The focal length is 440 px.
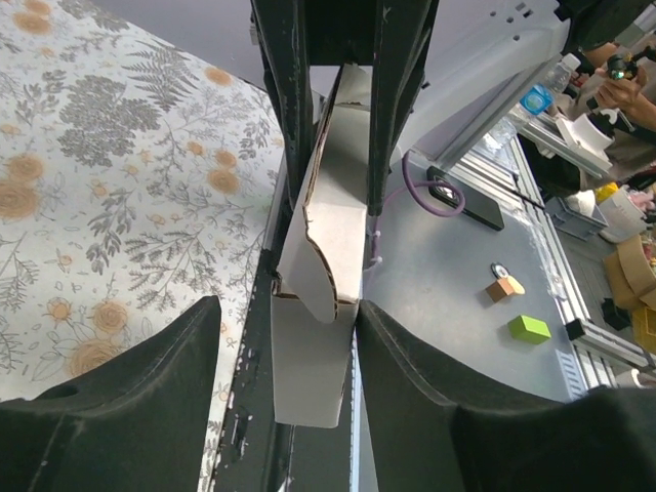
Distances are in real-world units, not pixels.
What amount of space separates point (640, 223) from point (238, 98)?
380.4 centimetres

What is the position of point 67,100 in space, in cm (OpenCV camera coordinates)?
(-29.0, -16.1, 46.8)

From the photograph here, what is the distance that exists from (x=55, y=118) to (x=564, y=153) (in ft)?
4.21

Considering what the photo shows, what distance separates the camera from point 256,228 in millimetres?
504

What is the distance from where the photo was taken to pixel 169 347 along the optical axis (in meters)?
0.10

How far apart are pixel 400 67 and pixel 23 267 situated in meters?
0.34

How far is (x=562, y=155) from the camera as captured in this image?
1.29 m

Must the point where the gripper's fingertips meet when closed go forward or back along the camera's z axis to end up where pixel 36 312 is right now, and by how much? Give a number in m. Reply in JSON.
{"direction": "forward", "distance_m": 0.178}

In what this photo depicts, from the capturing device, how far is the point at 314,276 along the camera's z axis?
0.12 meters

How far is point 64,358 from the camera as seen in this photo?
31.7cm

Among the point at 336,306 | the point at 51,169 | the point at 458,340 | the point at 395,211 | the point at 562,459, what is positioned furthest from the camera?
the point at 395,211

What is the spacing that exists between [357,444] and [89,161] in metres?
0.38

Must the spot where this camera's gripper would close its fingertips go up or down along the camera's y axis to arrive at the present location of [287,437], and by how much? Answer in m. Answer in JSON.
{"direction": "down", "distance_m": 0.144}

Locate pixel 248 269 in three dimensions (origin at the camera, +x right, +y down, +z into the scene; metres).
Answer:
(-0.085, 0.025, 0.463)

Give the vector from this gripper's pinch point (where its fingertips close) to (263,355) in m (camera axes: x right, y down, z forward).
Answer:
(-0.048, 0.083, 0.262)

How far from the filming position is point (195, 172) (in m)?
0.51

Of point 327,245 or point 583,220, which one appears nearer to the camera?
point 327,245

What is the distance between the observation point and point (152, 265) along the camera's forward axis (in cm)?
40.5

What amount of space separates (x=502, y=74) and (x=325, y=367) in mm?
387

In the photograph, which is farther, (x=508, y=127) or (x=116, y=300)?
(x=508, y=127)

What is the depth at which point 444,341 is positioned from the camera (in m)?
0.55

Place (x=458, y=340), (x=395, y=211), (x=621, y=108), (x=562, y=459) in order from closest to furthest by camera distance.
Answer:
(x=562, y=459)
(x=458, y=340)
(x=395, y=211)
(x=621, y=108)

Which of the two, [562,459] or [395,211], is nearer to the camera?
[562,459]

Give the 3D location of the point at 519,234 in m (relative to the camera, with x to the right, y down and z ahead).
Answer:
(0.352, -0.022, 0.841)

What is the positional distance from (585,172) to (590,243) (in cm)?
231.0

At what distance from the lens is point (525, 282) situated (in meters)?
0.74

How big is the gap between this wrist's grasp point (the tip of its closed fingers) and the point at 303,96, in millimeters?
75
